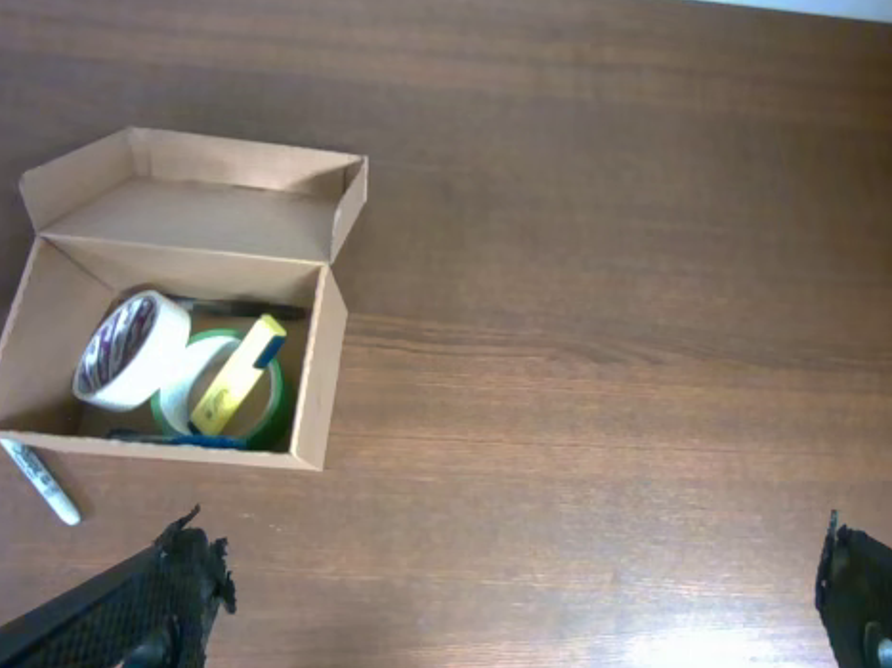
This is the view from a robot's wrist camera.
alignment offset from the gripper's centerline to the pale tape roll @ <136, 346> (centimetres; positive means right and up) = -27.4, -11.6
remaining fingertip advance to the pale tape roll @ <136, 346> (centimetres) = 31.7
